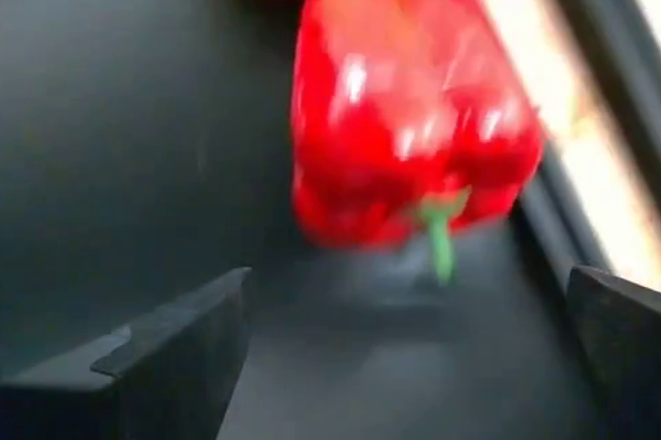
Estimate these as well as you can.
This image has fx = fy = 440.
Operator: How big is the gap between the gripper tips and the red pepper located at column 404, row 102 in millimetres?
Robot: 45 mm
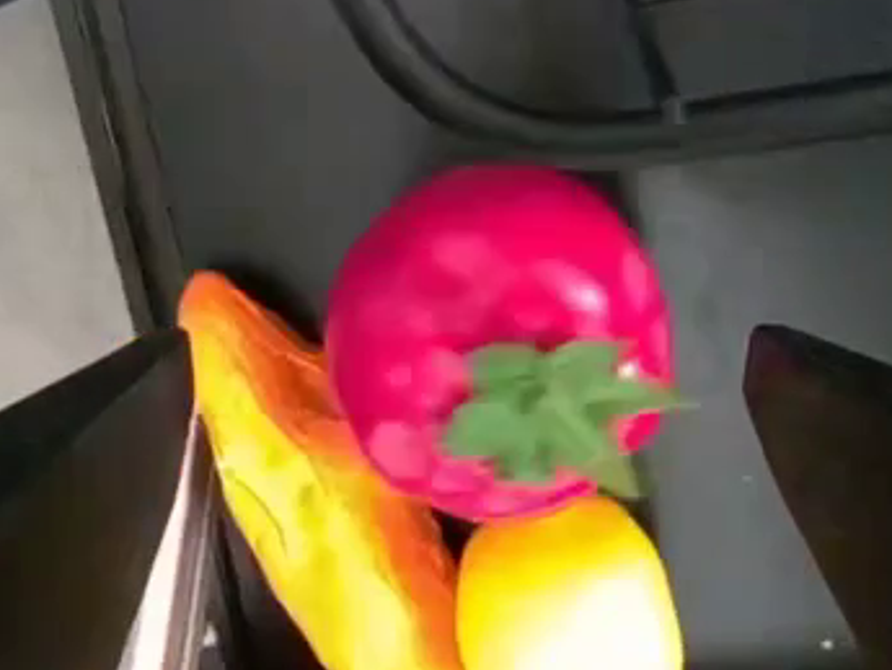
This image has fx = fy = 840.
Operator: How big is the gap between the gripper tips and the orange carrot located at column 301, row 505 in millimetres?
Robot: 107 mm
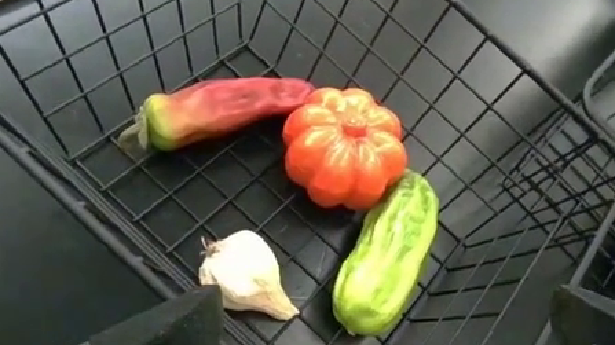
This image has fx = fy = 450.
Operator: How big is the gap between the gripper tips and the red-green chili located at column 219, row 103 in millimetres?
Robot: 217 mm
